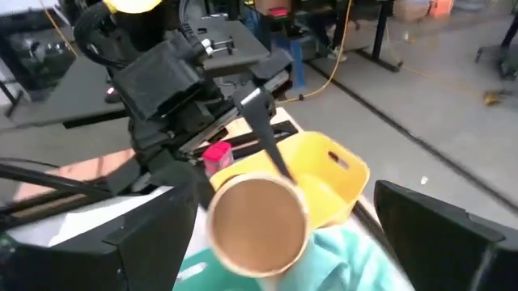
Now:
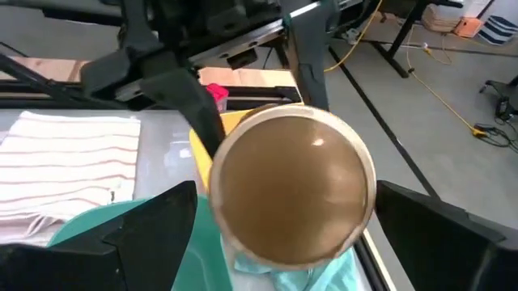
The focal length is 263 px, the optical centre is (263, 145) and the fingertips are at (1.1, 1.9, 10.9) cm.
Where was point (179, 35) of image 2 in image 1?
[168, 137]
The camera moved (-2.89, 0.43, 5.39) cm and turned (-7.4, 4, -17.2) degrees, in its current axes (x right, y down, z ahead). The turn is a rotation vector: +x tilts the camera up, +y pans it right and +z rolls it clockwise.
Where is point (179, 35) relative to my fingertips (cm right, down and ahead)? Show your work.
Same point in image 1: (168, 137)
Lens distortion: small
With the camera's turn undone = (168, 137) rotated by (7.4, -4, 17.2) degrees = (157, 70)
Parallax in y = 70 - 35 = 35 px
Pixels from centre = 70 - 145 = -75 px
Depth = (focal length * move down - pixels from centre * move ahead) / parallax = (263 * 0.43 - (-75) * 5.39) / 35 = (113.09 - (-404.25)) / 35 = 517.34 / 35 = 14.8 cm
Right of the camera = (x - centre x) * depth / focal length = (179 - 263) * 14.8 / 263 = -4.7 cm
Down from the camera = (y - centre y) * depth / focal length = (35 - 145) * 14.8 / 263 = -6.2 cm
From the fingertips = (right, down, depth) - fingertips = (-4.7, -6.2, 14.8) - (1.1, 1.9, 10.9) = (-5.8, -8.1, 3.9) cm
Between the fingers? no
